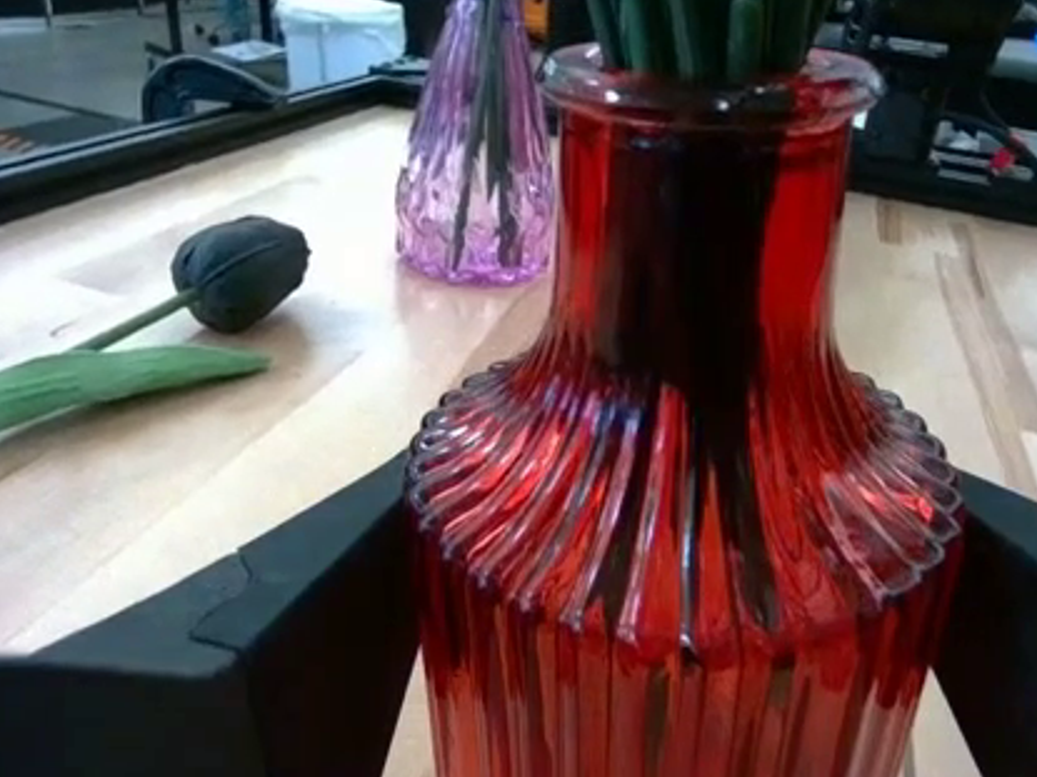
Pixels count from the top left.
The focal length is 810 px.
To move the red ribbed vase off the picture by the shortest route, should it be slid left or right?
right
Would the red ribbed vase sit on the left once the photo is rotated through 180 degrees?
yes
